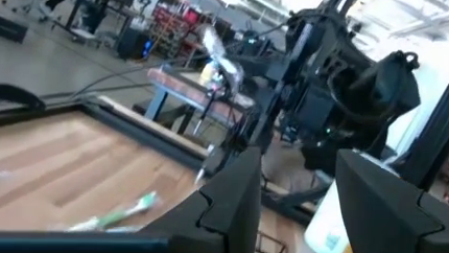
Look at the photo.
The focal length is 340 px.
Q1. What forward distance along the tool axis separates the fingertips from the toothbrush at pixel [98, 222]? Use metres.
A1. 0.26 m.

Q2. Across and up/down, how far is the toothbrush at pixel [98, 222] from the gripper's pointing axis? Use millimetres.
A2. Left by 230 mm, then down by 233 mm.

